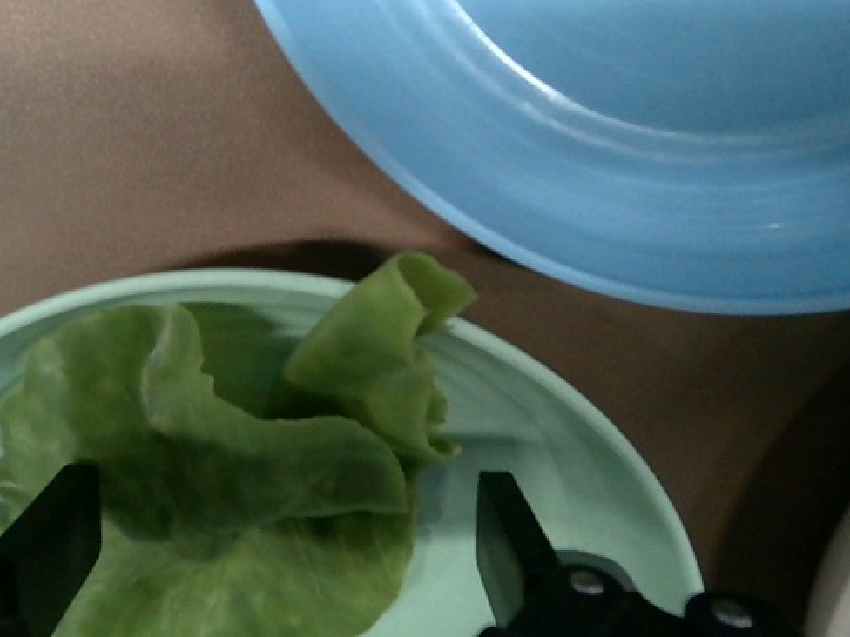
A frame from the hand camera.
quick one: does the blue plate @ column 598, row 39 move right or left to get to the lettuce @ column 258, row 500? left
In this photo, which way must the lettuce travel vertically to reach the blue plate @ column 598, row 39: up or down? up
